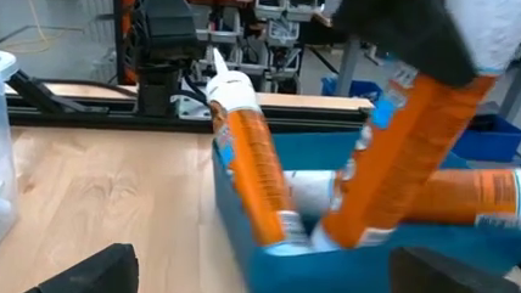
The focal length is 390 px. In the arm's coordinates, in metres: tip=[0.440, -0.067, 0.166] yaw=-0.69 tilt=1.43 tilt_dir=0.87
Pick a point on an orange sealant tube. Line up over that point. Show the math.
Orange sealant tube: pixel (242, 136)
Where the gripper would land: below the picture
Error right in the picture ≈ 0.008 m
Error up in the picture ≈ 0.221 m
Picture right, in the arm's axes = (cos(yaw), sin(yaw)) = (cos(-0.69), sin(-0.69)) = (0.771, -0.637)
Picture up, in the arm's axes = (-sin(yaw), cos(yaw)) = (0.637, 0.771)
Move = error right × picture right + error up × picture up = 0.008 × (0.771, -0.637) + 0.221 × (0.637, 0.771) = (0.147, 0.165) m
New position = tip + move = (0.440, -0.067) + (0.147, 0.165) = (0.587, 0.098) m
Distance to move = √(0.147² + 0.165²) = 0.221 m
Lined up already (within 0.02 m)? 0.221 ≥ 0.02, so no
